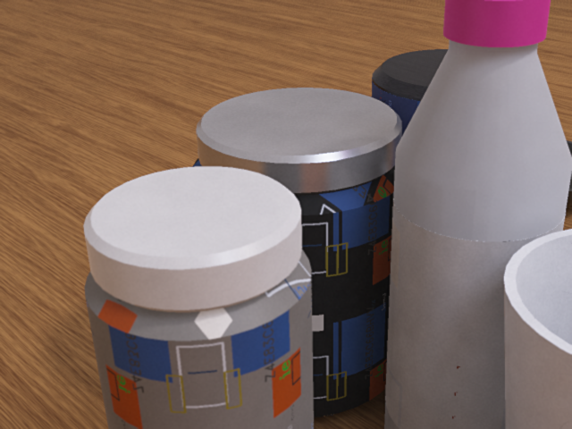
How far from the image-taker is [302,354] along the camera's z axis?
0.201m

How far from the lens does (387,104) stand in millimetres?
313

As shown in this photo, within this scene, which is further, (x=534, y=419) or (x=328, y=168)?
(x=328, y=168)

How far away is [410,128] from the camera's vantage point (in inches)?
9.58

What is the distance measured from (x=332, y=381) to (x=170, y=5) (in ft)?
2.738

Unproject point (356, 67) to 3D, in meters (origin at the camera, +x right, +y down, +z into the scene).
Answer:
(0.069, -0.145, 0.751)

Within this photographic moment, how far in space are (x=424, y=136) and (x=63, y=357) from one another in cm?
20.7

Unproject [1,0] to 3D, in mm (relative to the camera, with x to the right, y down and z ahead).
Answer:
(-411, -309, 1100)

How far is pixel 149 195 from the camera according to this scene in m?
0.202

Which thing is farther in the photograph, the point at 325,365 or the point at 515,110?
the point at 325,365

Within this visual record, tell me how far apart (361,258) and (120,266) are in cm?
12.0

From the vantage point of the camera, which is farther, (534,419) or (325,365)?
(325,365)

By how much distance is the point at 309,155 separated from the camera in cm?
25.8

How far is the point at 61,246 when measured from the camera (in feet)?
1.461

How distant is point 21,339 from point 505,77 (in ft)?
0.849

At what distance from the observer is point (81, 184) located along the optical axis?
0.522 m

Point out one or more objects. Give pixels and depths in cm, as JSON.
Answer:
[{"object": "jar", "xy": [201, 302], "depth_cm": 17.6}]

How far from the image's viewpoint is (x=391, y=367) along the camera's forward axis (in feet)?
0.915
